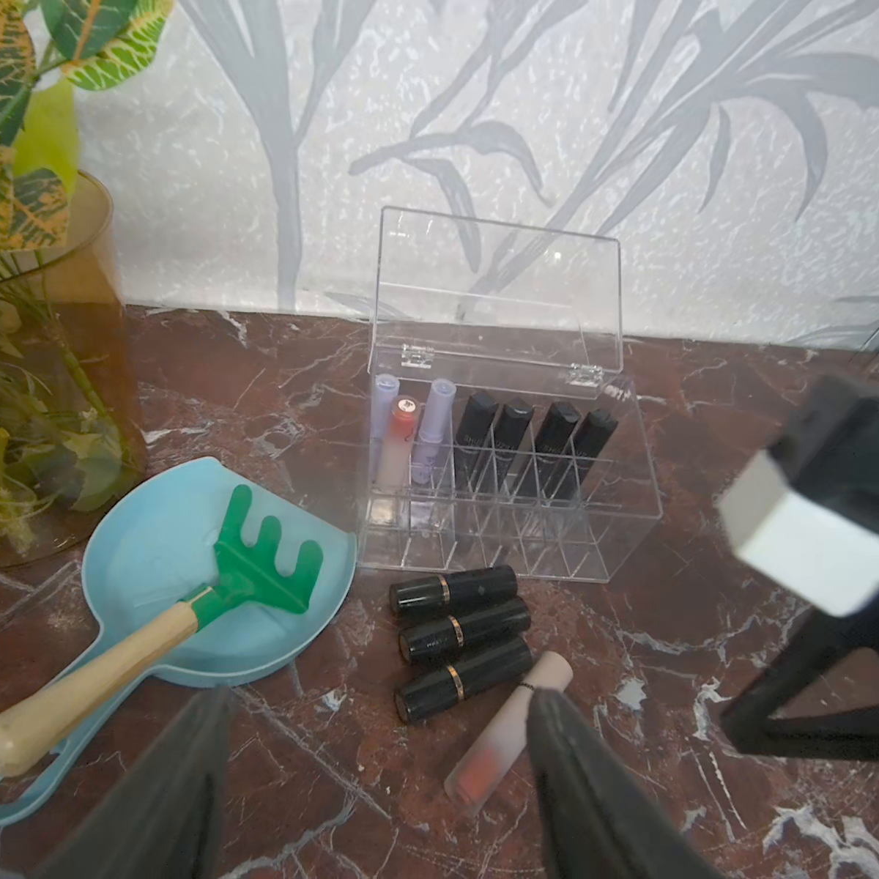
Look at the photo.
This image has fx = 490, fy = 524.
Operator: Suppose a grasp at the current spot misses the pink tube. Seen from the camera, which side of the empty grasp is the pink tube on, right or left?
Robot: Right
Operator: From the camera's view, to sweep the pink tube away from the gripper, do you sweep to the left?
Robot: No
